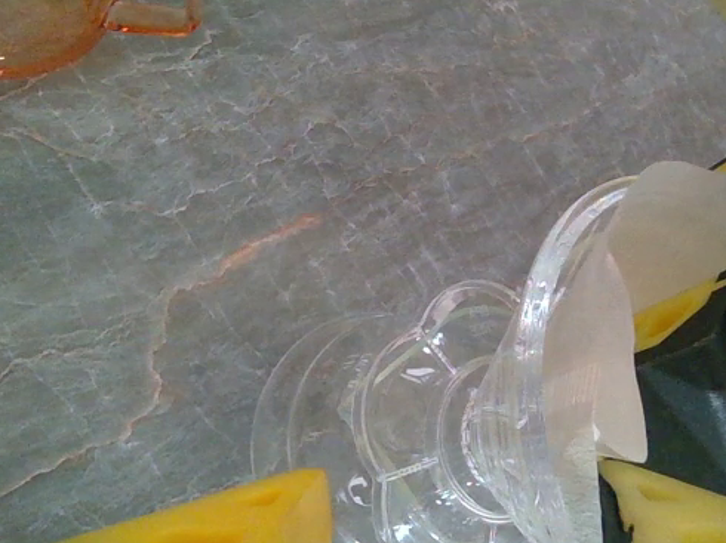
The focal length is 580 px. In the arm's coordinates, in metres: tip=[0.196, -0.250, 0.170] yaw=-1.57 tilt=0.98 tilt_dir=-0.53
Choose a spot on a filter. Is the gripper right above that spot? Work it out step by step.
Filter: pixel (694, 227)
Spot straight below the gripper: (205, 492)
Offset right in the picture ≈ 0.057 m
Offset up in the picture ≈ 0.057 m
Picture right, in the arm's axes = (cos(yaw), sin(yaw)) = (cos(-1.57), sin(-1.57)) = (0.001, -1.000)
Picture up, in the arm's axes = (-sin(yaw), cos(yaw)) = (1.000, 0.001)
Move = offset right × picture right + offset up × picture up = 0.057 × (0.001, -1.000) + 0.057 × (1.000, 0.001) = (0.057, -0.057) m
Target = tip + move = (0.196, -0.250) + (0.057, -0.057) = (0.253, -0.307) m
Distance to move = √(0.057² + (-0.057)²) = 0.081 m
Lined up (within 0.02 m)? 0.081 ≥ 0.02, so no
